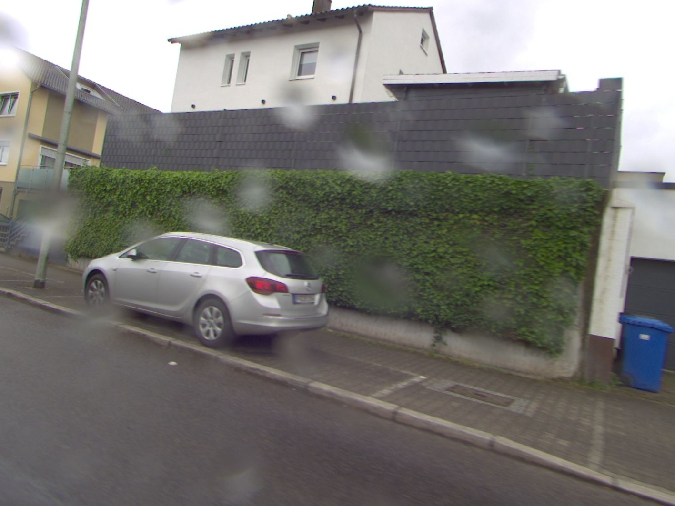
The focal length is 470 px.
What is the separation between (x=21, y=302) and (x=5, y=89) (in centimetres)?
2633

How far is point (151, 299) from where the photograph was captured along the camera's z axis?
7031mm

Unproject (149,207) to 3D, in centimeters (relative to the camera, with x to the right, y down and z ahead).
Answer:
(-488, -114, 1218)

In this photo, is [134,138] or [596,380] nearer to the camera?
[596,380]

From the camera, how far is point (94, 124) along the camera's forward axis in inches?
1176

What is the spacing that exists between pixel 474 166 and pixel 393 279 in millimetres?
2505

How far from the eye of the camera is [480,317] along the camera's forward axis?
7783 mm

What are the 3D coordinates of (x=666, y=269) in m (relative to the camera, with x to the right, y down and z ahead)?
(6.67, 0.31, 9.61)

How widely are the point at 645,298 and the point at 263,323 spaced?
8.18m

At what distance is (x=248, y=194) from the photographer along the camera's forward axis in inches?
412

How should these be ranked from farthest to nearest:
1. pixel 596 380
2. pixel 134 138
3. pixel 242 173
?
pixel 134 138 > pixel 242 173 > pixel 596 380

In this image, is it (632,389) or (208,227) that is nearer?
(632,389)

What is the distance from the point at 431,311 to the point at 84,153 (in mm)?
28538

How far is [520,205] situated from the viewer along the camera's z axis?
7.68m

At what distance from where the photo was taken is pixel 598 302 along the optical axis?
728 centimetres

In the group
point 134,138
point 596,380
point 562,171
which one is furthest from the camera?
point 134,138

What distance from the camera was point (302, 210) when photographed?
9720 millimetres

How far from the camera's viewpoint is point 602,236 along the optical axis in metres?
7.31

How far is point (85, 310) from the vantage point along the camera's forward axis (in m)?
7.86

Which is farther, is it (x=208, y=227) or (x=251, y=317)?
(x=208, y=227)

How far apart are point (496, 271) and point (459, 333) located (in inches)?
50.6

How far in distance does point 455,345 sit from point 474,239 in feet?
6.00

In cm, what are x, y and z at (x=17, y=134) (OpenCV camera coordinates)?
(-1829, -648, 2672)
